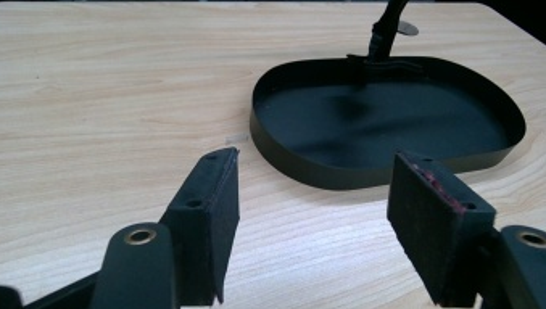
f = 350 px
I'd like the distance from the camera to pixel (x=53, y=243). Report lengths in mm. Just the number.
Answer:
235
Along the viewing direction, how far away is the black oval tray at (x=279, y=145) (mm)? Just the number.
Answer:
287
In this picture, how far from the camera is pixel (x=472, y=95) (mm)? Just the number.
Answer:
421
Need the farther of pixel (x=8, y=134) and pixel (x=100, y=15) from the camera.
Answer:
pixel (x=100, y=15)
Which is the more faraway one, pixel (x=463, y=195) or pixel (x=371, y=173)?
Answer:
pixel (x=371, y=173)
